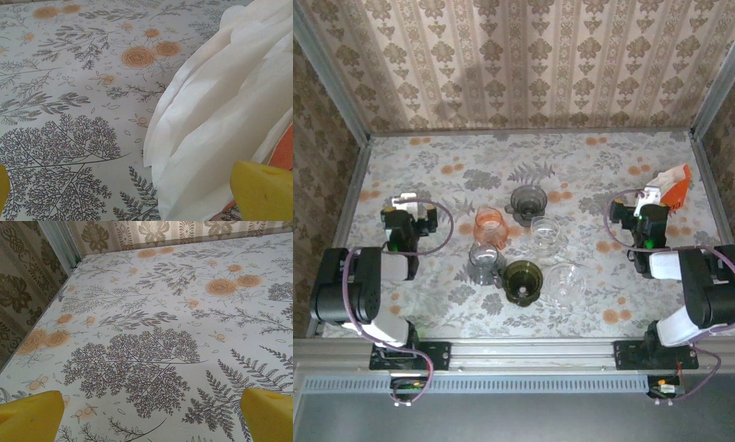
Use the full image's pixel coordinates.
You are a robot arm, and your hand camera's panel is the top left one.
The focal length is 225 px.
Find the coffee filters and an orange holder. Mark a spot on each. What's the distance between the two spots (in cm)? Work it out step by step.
Coffee filters: pixel (230, 111), depth ≈ 11.6 cm
Orange holder: pixel (289, 153), depth ≈ 11.0 cm
Gap across the image ≈ 3.3 cm
Depth gap = 11.6 - 11.0 = 0.6 cm
Straight-line distance = sqrt(gap across the image^2 + depth gap^2) = sqrt(3.3^2 + 0.6^2) = 3.4 cm
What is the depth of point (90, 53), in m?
0.284
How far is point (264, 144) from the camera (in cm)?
10.4
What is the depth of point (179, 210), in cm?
13.7
